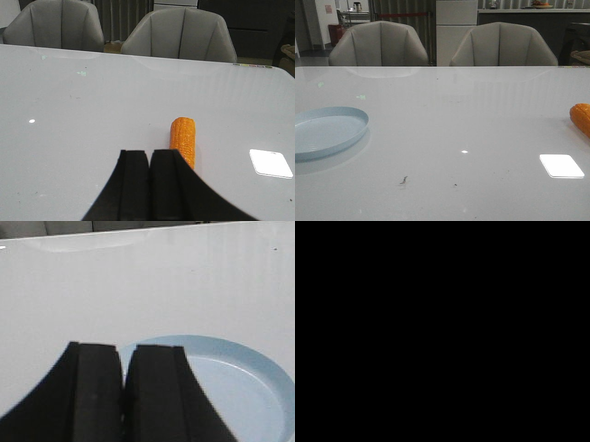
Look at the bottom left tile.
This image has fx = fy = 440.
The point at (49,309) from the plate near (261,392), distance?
~30.1 cm

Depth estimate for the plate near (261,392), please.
~41.5 cm

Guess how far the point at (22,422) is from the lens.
~8.1 cm

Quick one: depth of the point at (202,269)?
~67.8 cm

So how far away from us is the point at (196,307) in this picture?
~56.8 cm

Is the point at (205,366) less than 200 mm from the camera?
No

